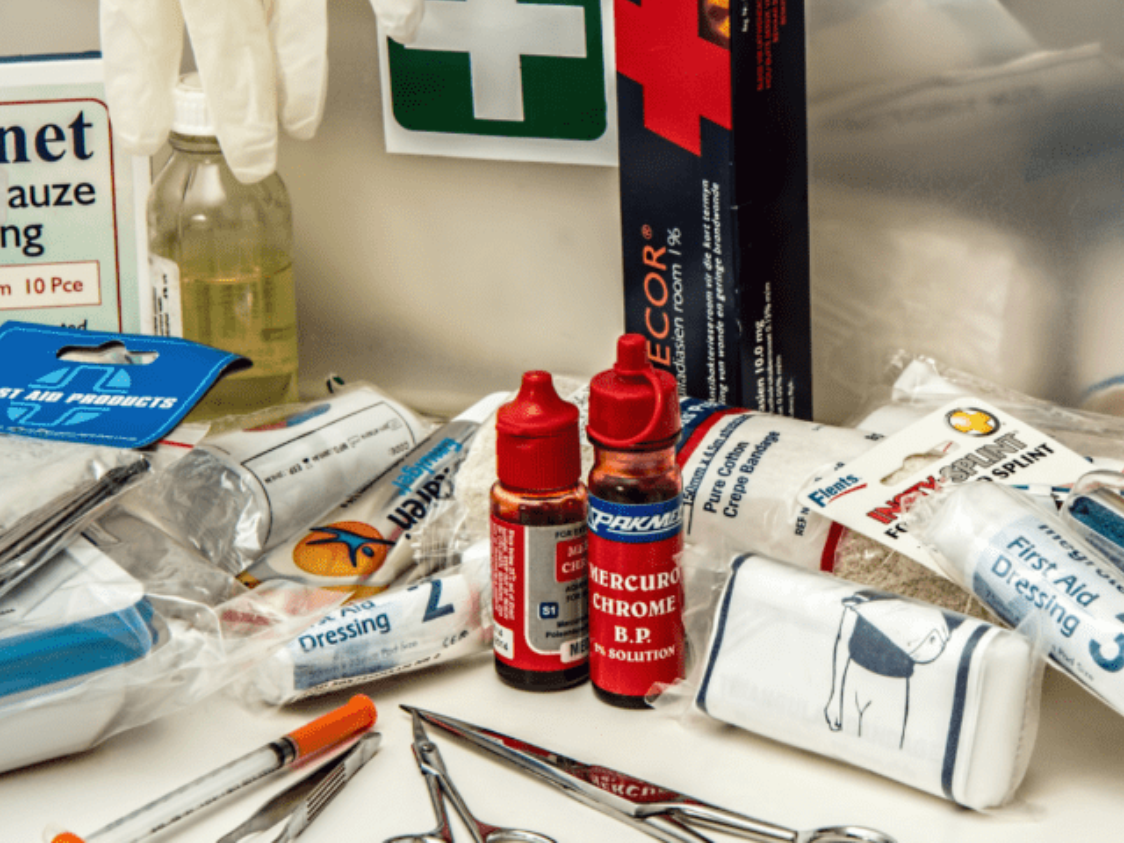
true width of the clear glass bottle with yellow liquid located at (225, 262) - 4 centimeters
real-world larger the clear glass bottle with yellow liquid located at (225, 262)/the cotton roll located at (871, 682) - the clear glass bottle with yellow liquid
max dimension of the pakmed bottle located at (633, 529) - 9 centimeters
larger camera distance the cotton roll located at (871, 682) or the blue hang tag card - the blue hang tag card
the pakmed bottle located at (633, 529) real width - 2 centimeters
